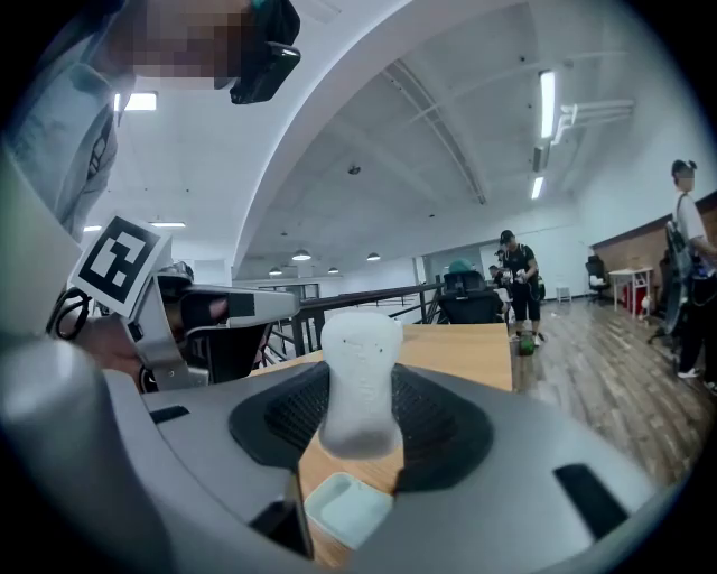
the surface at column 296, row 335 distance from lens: 2.9 ft.
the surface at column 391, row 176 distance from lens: 10.7 ft.
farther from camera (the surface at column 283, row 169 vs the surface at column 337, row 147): The surface at column 337, row 147.
